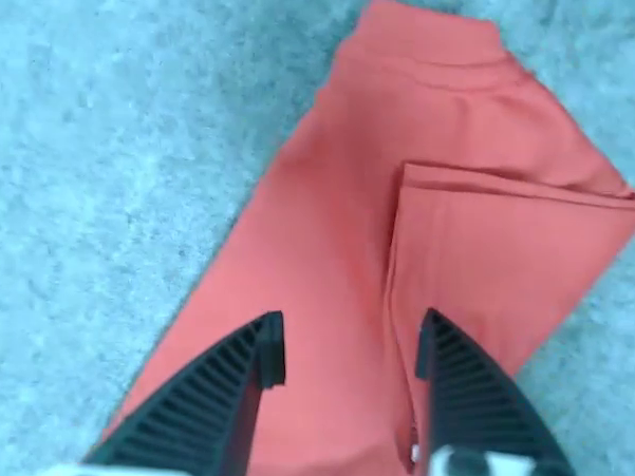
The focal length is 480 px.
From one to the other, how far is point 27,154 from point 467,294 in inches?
8.64

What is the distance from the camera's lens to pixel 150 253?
22.9cm

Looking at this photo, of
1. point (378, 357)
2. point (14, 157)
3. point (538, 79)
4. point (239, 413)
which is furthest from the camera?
point (14, 157)

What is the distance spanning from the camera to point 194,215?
223 millimetres

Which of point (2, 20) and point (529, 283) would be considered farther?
point (2, 20)

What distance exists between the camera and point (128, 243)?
23.0 centimetres

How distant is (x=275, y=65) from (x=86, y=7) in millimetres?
96

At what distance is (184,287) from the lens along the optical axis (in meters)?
0.23

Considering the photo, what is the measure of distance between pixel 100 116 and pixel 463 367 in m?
0.20

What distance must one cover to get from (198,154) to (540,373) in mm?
178

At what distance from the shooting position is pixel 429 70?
0.650 ft

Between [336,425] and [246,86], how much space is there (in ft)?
0.52

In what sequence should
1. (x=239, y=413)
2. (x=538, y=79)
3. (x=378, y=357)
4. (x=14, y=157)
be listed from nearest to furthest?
(x=239, y=413) → (x=538, y=79) → (x=378, y=357) → (x=14, y=157)

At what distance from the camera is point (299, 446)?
224mm

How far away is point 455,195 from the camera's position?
20.1cm

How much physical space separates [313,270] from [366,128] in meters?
0.07

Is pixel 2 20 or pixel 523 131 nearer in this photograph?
pixel 523 131

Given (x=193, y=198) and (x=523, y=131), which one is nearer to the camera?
(x=523, y=131)

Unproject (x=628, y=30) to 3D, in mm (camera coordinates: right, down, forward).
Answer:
(119, -80, 184)

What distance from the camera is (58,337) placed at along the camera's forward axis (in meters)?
0.24

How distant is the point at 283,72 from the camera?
209 millimetres

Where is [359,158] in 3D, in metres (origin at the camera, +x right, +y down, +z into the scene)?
(0.018, -0.034, 0.206)

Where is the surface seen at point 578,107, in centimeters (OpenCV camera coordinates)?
(10.3, -5.1, 19.0)
